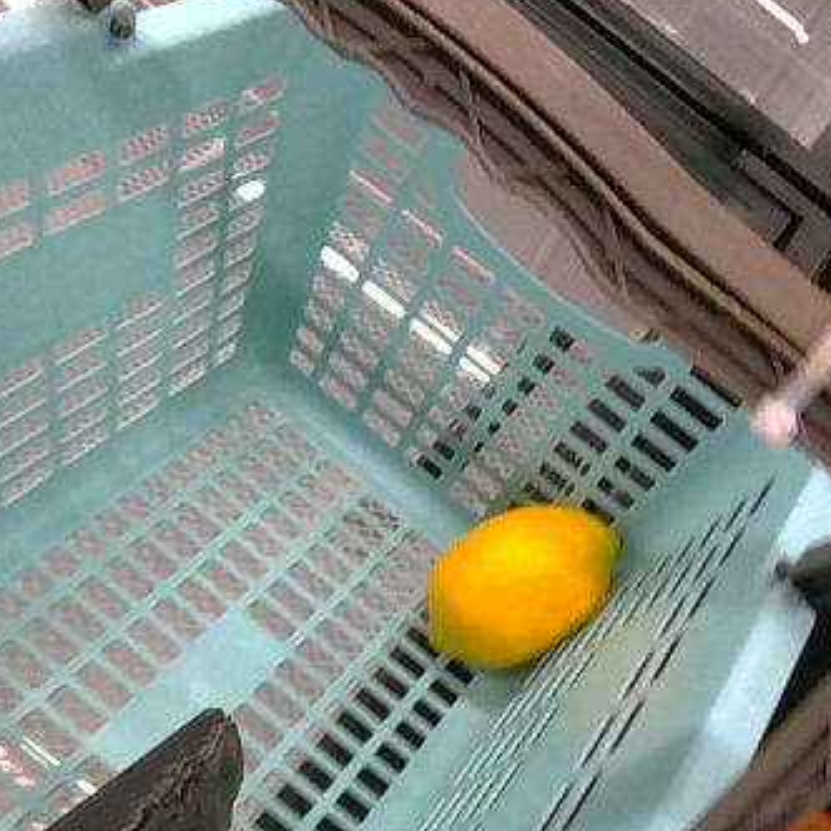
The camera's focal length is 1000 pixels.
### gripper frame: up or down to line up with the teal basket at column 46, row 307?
Go down.

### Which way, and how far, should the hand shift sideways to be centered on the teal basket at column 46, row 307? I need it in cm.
About 17.9 centimeters left, I think.

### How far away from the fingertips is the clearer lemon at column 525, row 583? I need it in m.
Roughly 0.331 meters.

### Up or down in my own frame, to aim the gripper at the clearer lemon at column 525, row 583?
Go down.

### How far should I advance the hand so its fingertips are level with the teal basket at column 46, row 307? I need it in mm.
Approx. 257 millimeters.

